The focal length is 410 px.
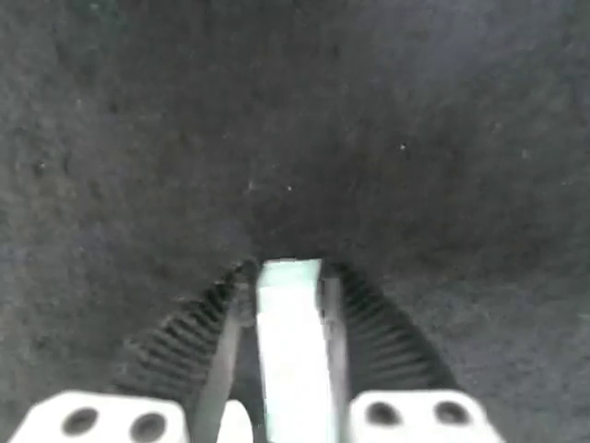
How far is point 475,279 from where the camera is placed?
0.143 meters

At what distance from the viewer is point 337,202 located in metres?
0.135

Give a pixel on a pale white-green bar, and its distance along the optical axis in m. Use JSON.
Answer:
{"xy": [292, 360], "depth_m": 0.127}

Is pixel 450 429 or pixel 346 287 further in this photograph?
pixel 346 287

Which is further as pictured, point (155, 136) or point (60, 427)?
point (155, 136)

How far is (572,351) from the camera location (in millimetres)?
152

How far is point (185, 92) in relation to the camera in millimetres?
124

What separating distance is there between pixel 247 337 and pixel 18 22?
0.123 metres

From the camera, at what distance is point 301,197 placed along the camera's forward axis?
135 mm

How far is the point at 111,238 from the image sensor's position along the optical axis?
143mm

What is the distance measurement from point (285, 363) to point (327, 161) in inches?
2.50

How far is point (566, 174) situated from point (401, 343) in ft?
0.257

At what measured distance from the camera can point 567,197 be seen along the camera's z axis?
131 mm

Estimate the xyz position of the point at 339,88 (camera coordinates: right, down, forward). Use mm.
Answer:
(11, -39, 122)

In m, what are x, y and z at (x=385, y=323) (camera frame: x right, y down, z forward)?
(0.021, 0.026, 0.105)

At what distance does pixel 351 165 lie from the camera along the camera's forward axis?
0.427 feet

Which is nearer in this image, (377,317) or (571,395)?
(377,317)
